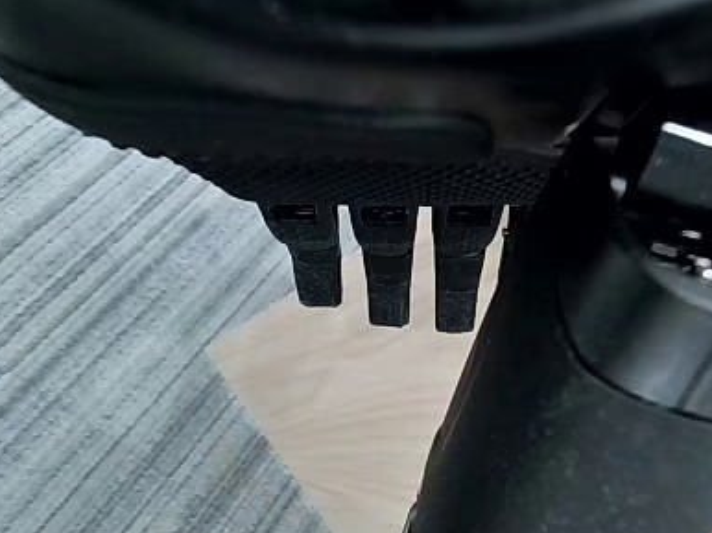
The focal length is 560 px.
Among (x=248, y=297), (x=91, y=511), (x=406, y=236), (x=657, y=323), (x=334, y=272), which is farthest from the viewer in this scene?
(x=248, y=297)

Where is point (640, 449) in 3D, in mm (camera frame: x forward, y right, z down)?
(57, 31, 20)

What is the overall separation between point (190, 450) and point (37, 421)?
0.487ft

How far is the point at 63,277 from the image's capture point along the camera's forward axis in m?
0.634

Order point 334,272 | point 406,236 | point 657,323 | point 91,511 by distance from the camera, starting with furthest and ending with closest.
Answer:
point 91,511
point 334,272
point 406,236
point 657,323

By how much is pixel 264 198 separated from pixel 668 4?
64mm

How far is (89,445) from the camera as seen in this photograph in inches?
23.57

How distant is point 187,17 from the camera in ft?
0.169

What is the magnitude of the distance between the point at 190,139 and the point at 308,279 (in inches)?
4.00

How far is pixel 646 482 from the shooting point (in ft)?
0.189

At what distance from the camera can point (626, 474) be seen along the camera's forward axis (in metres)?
0.058

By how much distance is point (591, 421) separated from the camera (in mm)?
58

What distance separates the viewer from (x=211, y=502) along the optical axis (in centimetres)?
63.6

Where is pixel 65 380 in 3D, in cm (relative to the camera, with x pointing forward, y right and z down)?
(60.6, -29.3, 11.9)

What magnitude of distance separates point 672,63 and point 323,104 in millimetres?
33

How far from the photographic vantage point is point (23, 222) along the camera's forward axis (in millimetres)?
632

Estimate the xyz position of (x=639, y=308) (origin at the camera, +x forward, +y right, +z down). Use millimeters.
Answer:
(53, 28, 4)

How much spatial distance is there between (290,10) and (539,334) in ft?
0.134

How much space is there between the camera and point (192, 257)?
2.312 ft

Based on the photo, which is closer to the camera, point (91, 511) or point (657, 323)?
point (657, 323)

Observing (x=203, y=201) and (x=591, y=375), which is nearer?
(x=591, y=375)

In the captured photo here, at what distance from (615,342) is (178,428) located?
65.2 cm
